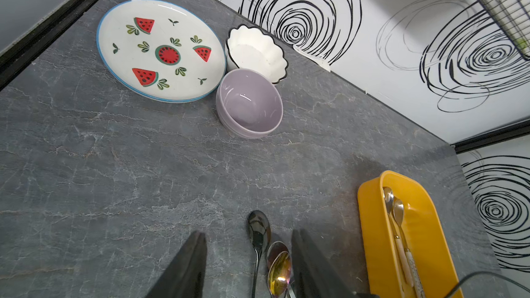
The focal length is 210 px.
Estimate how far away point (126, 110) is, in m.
0.302
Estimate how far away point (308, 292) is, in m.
0.070
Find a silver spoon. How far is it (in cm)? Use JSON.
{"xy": [409, 280], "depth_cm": 39.0}
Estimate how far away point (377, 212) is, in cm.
36.8
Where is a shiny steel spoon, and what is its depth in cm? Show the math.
Pixel: (280, 272)
Opposite edges: (267, 274), (289, 280)
Apparent span = sqrt((289 - 267)^2 + (280 - 274)^2) = 23 px
Physical span: about 3.2 cm
Depth = focal length * physical span / apparent span = 210 * 3.2 / 23 = 29.2 cm
